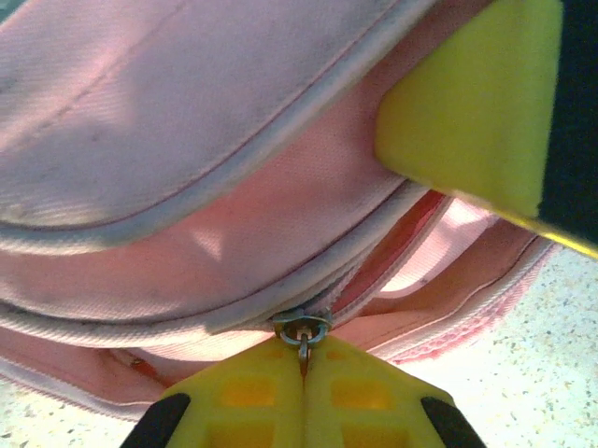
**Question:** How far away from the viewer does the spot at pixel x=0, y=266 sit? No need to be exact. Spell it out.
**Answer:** seven centimetres

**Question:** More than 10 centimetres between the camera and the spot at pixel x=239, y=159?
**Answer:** no

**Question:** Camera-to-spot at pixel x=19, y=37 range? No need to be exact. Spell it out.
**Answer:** six centimetres

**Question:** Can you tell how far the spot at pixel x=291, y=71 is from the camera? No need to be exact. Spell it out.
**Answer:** seven centimetres

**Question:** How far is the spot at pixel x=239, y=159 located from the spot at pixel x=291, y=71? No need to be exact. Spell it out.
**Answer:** two centimetres

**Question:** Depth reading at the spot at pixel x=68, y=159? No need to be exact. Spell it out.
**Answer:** seven centimetres

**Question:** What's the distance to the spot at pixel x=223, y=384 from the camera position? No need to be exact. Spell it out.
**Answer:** seven centimetres

